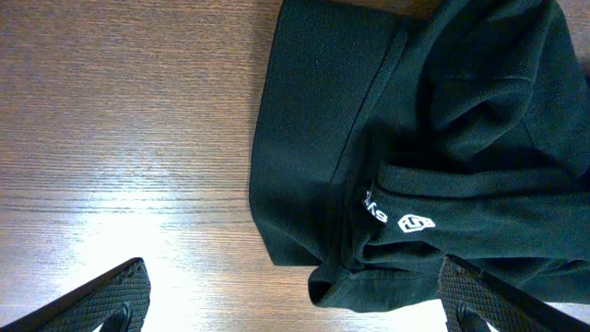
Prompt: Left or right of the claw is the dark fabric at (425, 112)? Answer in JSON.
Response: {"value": "right"}

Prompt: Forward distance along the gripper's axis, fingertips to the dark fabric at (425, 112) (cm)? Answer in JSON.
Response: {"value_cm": 9.2}

